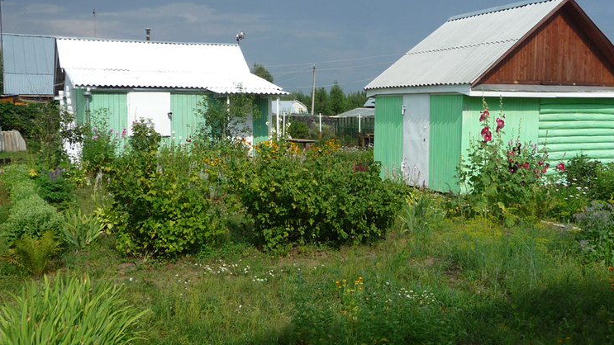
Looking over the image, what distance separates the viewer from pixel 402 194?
25.0 ft

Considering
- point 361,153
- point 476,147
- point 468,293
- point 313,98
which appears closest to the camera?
point 468,293

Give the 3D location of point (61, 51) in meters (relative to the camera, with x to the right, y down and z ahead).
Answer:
(-7.86, -3.89, 17.74)

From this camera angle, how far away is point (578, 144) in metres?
12.7

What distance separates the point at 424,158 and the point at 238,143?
4.47 m

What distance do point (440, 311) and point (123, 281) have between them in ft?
11.7

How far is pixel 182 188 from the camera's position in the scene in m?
7.02

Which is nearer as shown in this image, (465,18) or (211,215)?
(211,215)

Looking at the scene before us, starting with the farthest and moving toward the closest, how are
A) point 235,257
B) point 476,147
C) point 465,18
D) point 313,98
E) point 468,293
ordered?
point 313,98, point 465,18, point 476,147, point 235,257, point 468,293

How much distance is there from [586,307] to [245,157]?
24.4 feet

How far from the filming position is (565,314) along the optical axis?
4924 millimetres

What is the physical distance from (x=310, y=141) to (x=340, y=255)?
15.1 meters

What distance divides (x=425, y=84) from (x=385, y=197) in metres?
5.57

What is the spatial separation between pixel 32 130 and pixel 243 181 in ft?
31.3

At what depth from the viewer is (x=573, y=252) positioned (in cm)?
648

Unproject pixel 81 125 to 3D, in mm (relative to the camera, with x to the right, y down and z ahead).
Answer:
(-5941, -1238, 14599)

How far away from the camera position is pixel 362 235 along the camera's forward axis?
742 cm

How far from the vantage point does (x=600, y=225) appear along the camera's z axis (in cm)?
628

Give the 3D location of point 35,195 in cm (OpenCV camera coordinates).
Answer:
(-426, 35, 878)

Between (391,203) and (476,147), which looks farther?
(476,147)

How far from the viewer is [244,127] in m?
16.6

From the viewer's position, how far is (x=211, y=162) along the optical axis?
11.1m

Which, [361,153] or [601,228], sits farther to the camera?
[361,153]
